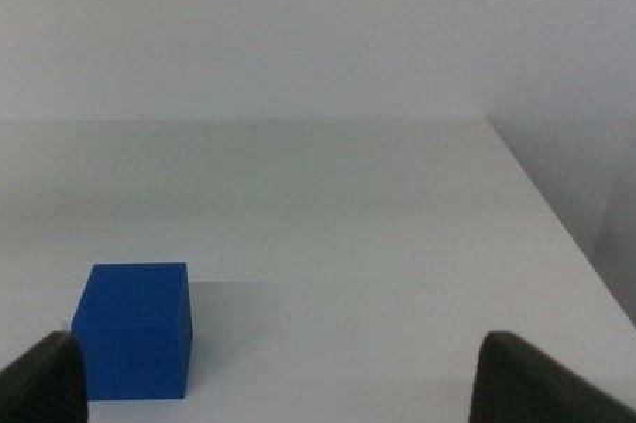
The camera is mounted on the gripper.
How far does the hand have to reach forward to get level with the blue cube? Reply in plain English. Moving straight along its axis, the tool tip reaches the level of the blue cube after 152 millimetres.
Tell me whether the blue cube sits left of the fingers. Answer yes or no. yes
